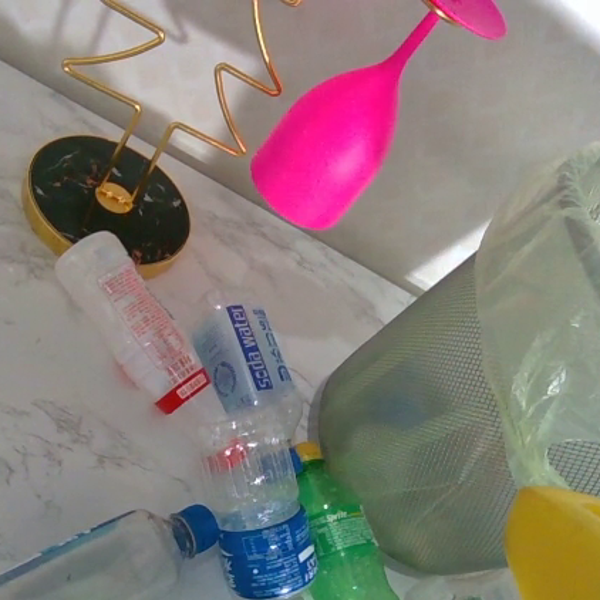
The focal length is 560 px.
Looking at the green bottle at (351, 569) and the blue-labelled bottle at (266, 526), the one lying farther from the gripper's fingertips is the green bottle.
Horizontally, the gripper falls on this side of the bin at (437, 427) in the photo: left
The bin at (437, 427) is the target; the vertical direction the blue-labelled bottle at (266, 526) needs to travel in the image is up.
